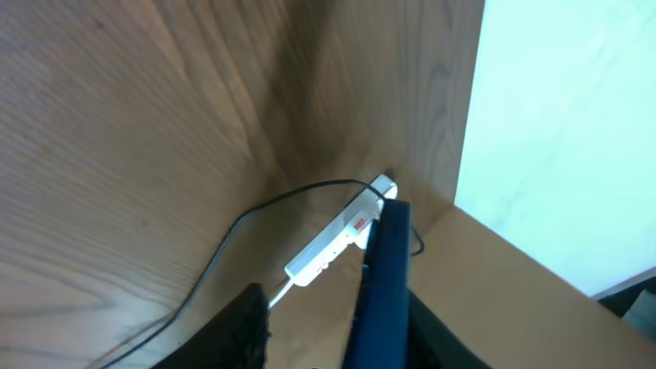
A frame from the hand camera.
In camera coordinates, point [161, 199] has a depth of 270 millimetres.
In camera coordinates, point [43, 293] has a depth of 249 millimetres.
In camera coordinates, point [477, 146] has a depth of 660 millimetres.
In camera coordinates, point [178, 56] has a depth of 212 millimetres.
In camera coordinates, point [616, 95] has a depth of 381 millimetres.
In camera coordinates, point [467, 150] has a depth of 694 millimetres.
